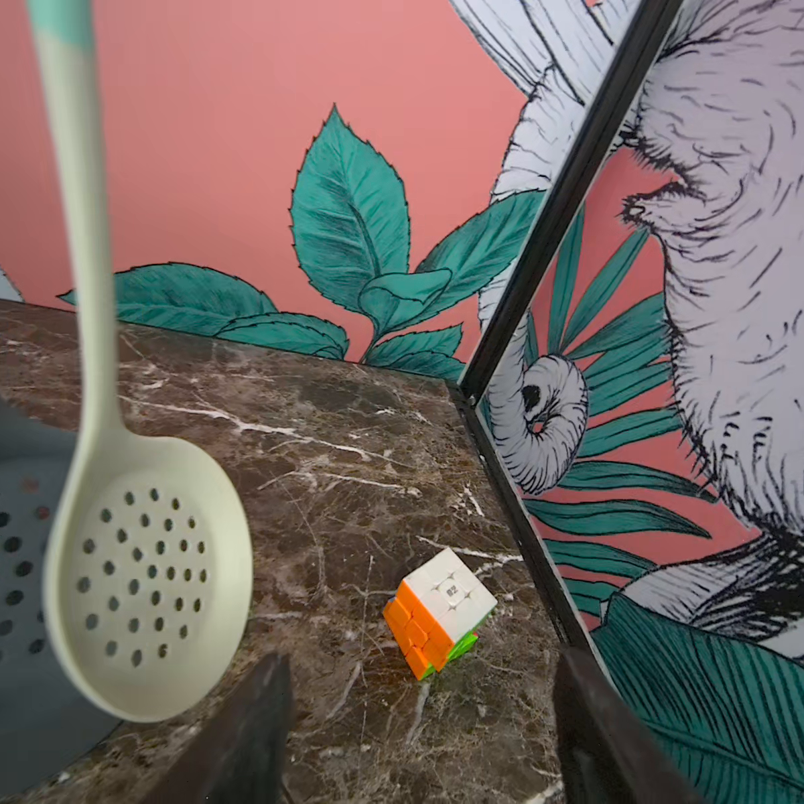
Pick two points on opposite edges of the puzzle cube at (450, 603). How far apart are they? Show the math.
True span ~ 7.6 cm
Endpoints: (397, 641), (481, 582)
Apparent span = sqrt((481 - 397)**2 + (641 - 582)**2) = 103 px
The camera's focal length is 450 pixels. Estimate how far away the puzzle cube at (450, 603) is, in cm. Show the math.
Distance = focal length * true span / apparent span = 450 * 7.6 / 103 = 33.2 cm
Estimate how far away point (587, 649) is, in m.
0.471
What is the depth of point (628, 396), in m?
0.478
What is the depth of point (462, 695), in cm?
34.0
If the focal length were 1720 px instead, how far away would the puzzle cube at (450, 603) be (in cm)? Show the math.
Distance = focal length * true span / apparent span = 1720 * 7.6 / 103 = 126.9 cm
